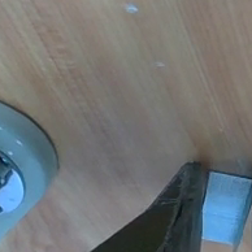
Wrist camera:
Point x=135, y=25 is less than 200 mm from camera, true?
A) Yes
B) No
A
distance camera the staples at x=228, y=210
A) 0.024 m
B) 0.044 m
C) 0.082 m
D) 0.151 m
D
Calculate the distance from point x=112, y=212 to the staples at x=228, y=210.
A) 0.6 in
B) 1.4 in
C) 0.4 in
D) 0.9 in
B
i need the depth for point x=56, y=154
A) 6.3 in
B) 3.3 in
A
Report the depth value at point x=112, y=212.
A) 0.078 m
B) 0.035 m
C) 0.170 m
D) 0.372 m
C
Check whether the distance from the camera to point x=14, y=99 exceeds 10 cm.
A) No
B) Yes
B
